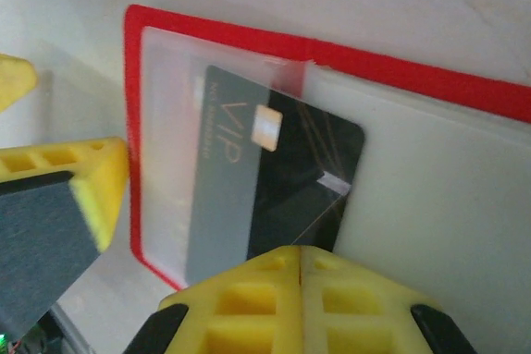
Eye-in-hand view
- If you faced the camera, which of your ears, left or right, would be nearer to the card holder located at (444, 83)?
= left
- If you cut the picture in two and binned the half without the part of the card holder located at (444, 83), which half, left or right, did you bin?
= left
